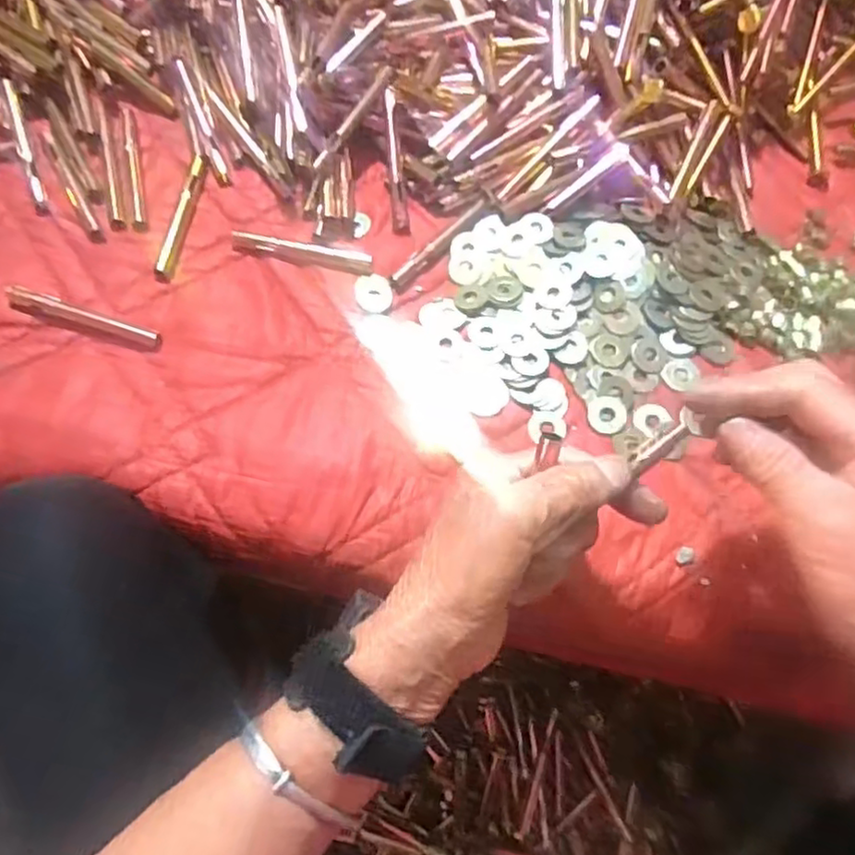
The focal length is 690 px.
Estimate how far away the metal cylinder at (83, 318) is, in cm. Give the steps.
Edge pixels: (5, 294), (160, 346)
Actual size ≈ 9.4 cm
Apparent size = √((160 − 5)² + (346 − 294)²) = 163 px
Depth = focal length × actual size / apparent size = 690 × 9.4 / 163 = 39.8 cm
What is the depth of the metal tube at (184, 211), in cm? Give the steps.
Edge pixels: (202, 155), (160, 281)
Actual size ≈ 8.3 cm
Apparent size = √((202 − 160)² + (281 − 155)²) = 133 px
Depth = focal length × actual size / apparent size = 690 × 8.3 / 133 = 43.1 cm
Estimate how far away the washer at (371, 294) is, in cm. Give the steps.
Edge pixels: (373, 273), (373, 314)
Actual size ≈ 2.5 cm
Apparent size = 314 − 273 = 41 px
Depth = focal length × actual size / apparent size = 690 × 2.5 / 41 = 42.1 cm
